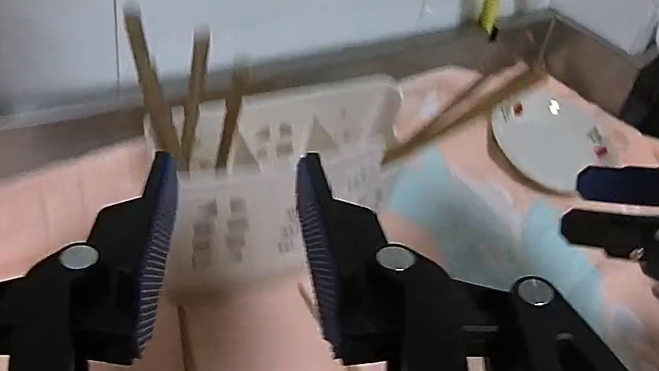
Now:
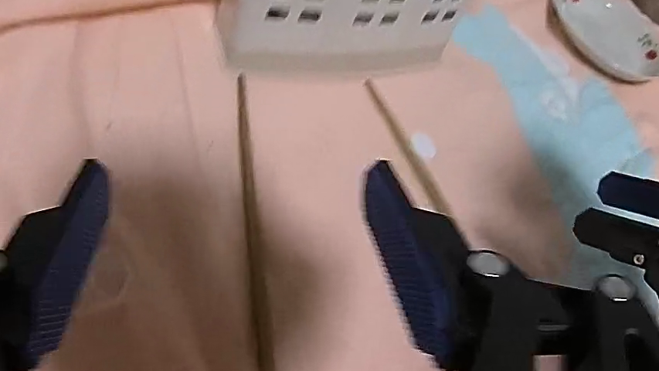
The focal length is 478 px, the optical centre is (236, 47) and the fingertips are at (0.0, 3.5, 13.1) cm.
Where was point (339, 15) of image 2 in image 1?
[260, 252]
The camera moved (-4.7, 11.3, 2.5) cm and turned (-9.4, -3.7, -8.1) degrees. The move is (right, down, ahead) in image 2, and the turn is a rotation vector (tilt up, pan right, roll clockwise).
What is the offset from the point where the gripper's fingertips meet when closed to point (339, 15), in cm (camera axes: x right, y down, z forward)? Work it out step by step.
In image 1: (260, 252)
Lens distortion: too large to triangulate
Depth by eye ~ 30.9 cm
Right of the camera = (x - centre x) * depth / focal length = (339 - 236) * 30.9 / 478 = 6.7 cm
Down from the camera = (y - centre y) * depth / focal length = (15 - 47) * 30.9 / 478 = -2.1 cm
Offset = (right, down, depth) - fingertips = (6.7, -2.1, 30.9) - (0.0, 3.5, 13.1) = (6.7, -5.6, 17.8) cm
If I closed now, would that point be between the fingertips? no
